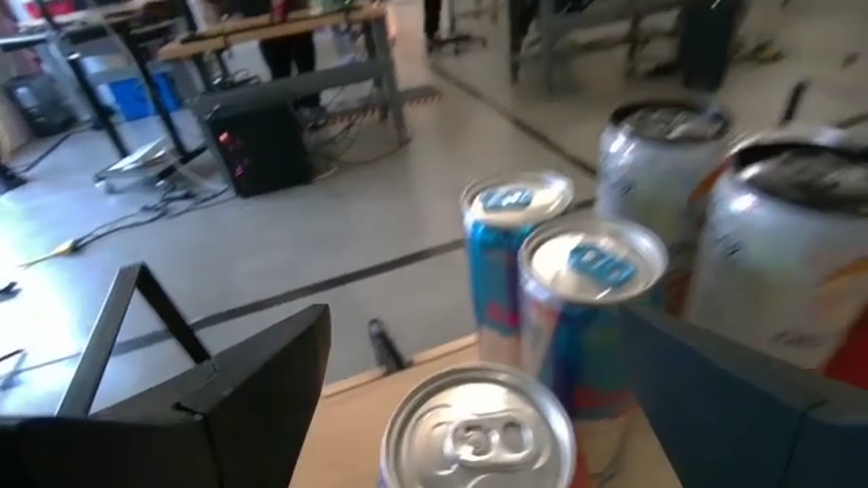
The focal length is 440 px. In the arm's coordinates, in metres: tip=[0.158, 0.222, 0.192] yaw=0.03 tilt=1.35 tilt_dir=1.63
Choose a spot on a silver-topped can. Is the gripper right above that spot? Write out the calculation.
Silver-topped can: pixel (475, 433)
Going straight down, the gripper lands at: (488, 426)
Offset right in the image: about -0.004 m
Offset up in the image: about -0.001 m
Image right, in the arm's axes = (cos(yaw), sin(yaw)) = (cos(0.03), sin(0.03)) = (1.000, 0.030)
Image up, in the arm's axes = (-sin(yaw), cos(yaw)) = (-0.030, 1.000)
Move = offset right * image right + offset up * image up = -0.004 * (1.000, 0.030) + (-0.001) * (-0.030, 1.000) = (-0.004, -0.001) m
Target = tip + move = (0.158, 0.222) + (-0.004, -0.001) = (0.154, 0.221) m
Length of the move = sqrt((-0.004)^2 + (-0.001)^2) = 0.004 m
Lined up (within 0.02 m)? 0.004 < 0.02, so yes
